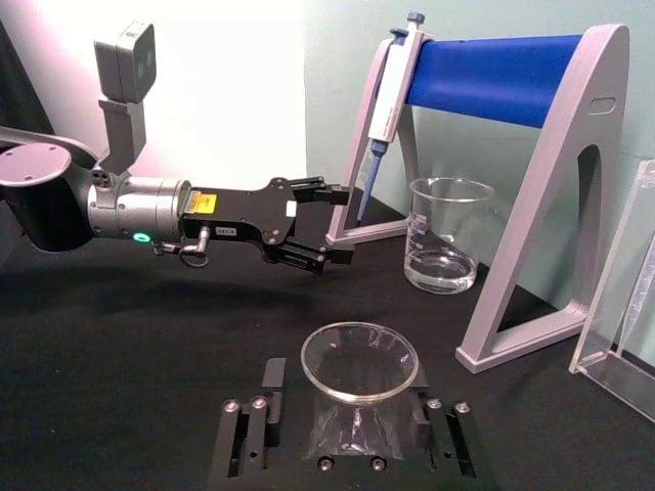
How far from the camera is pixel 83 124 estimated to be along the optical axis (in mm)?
903

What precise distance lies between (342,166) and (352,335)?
78.9 cm

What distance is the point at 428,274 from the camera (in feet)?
1.54

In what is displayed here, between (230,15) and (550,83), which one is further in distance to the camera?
(230,15)

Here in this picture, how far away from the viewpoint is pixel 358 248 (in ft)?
1.93

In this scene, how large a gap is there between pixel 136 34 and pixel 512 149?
408mm

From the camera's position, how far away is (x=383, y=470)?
100mm

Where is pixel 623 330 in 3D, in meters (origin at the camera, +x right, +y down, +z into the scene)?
(0.246, 0.070, 0.329)

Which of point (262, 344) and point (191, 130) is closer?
point (262, 344)

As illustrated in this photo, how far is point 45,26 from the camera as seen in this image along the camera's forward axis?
31.81 inches

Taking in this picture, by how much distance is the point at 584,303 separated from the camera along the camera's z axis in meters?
0.40

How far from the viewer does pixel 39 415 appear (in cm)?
31.0

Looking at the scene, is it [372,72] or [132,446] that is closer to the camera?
[132,446]

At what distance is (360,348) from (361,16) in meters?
0.73

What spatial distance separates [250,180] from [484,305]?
85.8cm

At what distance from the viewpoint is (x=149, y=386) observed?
13.30 inches

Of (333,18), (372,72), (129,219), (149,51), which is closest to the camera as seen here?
(149,51)

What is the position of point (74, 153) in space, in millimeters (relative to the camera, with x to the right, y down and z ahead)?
(-226, -83, 359)

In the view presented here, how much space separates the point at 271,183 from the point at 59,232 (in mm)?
188

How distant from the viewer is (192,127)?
3.245ft

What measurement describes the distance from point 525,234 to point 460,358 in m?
0.13

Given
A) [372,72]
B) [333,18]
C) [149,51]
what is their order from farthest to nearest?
[333,18] > [372,72] > [149,51]

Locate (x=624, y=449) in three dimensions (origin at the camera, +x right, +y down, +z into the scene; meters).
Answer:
(0.213, 0.145, 0.284)
